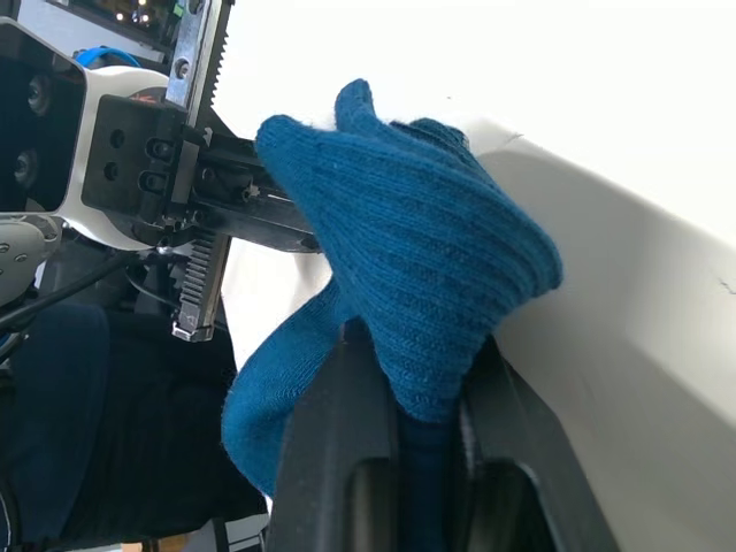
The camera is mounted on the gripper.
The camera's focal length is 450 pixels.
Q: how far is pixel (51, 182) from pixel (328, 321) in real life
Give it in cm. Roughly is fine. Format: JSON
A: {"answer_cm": 10}
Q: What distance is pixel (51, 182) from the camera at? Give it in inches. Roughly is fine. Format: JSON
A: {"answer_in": 5}
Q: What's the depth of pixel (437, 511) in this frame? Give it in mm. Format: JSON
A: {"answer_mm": 63}
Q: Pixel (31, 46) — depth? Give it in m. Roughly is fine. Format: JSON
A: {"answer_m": 0.12}
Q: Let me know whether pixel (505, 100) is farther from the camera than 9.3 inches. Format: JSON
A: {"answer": false}
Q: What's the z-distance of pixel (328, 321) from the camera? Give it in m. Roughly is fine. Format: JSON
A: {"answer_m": 0.10}
